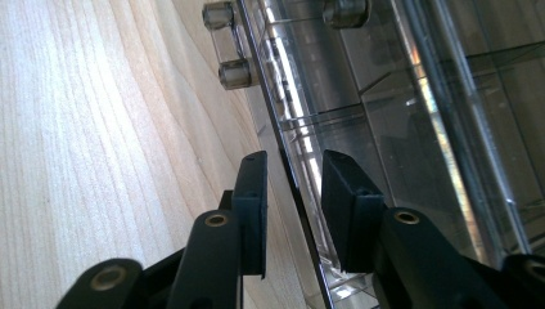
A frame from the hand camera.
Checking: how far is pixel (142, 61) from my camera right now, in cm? 15 cm.
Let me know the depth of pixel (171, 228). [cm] 14 cm.
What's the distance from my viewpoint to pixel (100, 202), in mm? 138 mm.
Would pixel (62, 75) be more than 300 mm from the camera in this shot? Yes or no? No.
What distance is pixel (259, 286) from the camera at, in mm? 148 mm.
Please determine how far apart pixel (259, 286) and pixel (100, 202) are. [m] 0.09 m.
